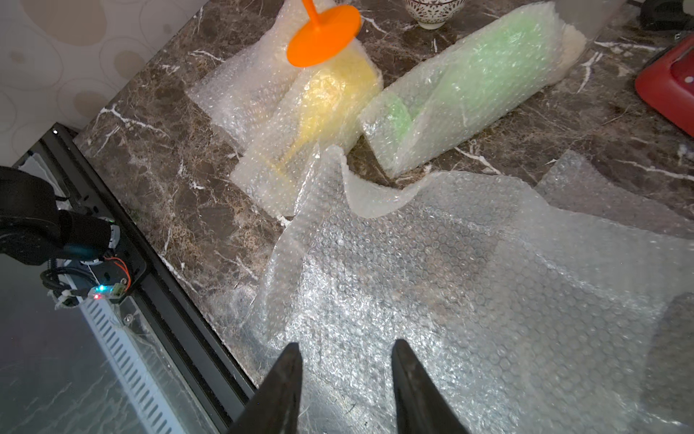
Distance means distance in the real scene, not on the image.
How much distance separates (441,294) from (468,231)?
0.264ft

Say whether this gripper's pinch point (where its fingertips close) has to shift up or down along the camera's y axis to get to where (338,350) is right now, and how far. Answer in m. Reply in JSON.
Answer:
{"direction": "down", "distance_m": 0.101}

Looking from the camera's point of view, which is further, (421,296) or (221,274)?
(221,274)

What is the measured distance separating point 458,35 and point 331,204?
32.3 centimetres

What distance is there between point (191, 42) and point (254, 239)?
16.69 inches

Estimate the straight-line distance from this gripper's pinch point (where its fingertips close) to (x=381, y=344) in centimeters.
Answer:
21.4

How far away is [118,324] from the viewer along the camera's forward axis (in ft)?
1.14

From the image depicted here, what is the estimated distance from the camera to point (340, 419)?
10.71 inches

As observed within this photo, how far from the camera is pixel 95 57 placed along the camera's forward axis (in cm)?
48.6

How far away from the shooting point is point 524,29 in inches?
10.08

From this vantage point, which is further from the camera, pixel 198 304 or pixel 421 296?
pixel 198 304

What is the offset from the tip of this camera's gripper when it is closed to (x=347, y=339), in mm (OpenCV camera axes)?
(2, 88, 198)

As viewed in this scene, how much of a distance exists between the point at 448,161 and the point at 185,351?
0.43 m

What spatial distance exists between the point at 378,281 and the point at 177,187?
35.1 centimetres

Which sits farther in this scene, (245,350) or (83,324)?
(83,324)

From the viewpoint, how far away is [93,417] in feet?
1.04

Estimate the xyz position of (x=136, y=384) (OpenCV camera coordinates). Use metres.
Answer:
(-0.274, 0.207, 0.319)

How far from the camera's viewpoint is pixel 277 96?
0.32 m

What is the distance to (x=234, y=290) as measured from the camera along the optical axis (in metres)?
0.34

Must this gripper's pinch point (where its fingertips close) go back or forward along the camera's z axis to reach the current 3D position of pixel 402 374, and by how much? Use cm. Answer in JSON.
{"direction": "back", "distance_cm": 1.8}

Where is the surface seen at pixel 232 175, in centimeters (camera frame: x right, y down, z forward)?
(-13.2, -4.3, 28.3)

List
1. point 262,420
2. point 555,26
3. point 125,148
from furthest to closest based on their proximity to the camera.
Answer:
1. point 125,148
2. point 555,26
3. point 262,420

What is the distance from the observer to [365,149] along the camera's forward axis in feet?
1.18

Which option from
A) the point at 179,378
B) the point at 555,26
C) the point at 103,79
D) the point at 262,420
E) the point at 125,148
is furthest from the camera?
the point at 103,79

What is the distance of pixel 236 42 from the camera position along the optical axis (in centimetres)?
46.7

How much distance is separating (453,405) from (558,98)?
0.39 metres

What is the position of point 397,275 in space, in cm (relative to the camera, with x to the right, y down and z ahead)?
(6.5, 6.9, 30.3)
